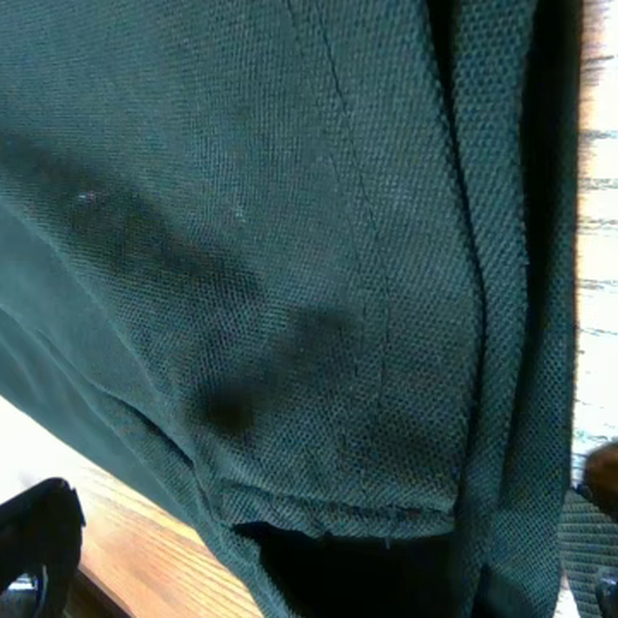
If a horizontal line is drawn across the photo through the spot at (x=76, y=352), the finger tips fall below it.
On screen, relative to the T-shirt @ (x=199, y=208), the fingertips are lower.
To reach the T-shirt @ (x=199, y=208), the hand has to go left.
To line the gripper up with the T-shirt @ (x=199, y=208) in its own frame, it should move 2.3 cm to the left and 4.3 cm up.
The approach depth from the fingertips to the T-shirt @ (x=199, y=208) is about 3.5 cm.
